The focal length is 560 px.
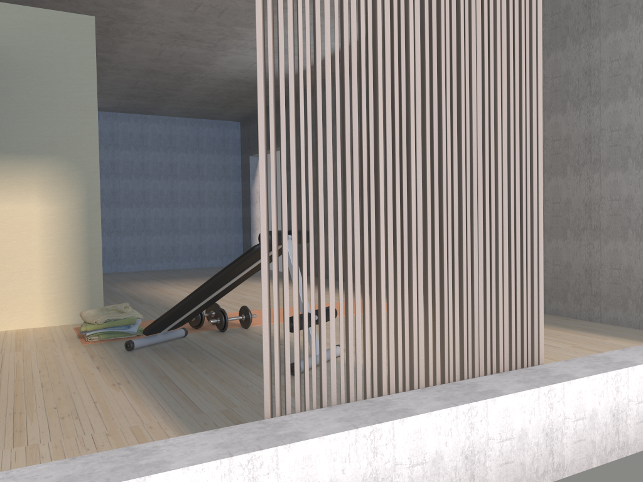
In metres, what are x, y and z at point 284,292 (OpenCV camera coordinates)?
(-0.10, 0.14, 1.54)

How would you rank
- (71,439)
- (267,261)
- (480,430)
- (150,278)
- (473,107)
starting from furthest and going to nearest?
1. (150,278)
2. (71,439)
3. (473,107)
4. (480,430)
5. (267,261)

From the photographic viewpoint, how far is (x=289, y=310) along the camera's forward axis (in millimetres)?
5043

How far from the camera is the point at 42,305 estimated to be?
4418 mm

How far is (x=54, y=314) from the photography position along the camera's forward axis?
4.46 m

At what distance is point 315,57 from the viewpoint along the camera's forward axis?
159 centimetres

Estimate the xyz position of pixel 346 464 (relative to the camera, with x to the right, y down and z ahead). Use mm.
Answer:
(62, 559, 1395)

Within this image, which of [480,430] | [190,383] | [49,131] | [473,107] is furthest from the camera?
[49,131]

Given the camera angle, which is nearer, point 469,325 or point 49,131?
point 469,325

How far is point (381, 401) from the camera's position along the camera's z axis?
162cm

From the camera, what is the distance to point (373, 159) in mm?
1663

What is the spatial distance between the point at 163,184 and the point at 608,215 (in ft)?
25.5

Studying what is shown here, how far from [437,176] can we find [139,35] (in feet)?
16.3

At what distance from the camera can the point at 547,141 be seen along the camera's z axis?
4527 millimetres

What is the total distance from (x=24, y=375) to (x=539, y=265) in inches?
104

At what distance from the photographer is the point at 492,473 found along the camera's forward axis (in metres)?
1.64

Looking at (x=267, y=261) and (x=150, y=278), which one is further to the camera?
(x=150, y=278)

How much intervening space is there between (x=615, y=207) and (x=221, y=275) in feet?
9.38

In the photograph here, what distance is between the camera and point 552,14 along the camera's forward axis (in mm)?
4452

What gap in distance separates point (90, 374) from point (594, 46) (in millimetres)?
4079

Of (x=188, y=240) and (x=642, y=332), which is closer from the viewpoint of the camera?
(x=642, y=332)

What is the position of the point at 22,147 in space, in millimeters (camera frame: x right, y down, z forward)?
(-2325, -726, 4336)

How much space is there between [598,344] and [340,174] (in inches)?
103
